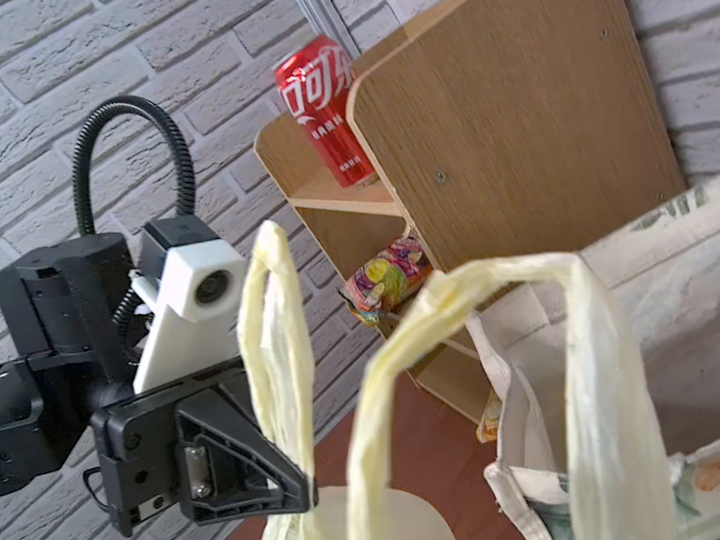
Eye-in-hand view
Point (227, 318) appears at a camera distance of 28.3 centimeters.
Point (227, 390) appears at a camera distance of 27.9 centimeters.
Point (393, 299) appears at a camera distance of 58.5 centimeters.
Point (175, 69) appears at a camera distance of 76.0 centimeters.
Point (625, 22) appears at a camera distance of 42.2 centimeters.
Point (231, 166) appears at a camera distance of 80.3 centimeters.
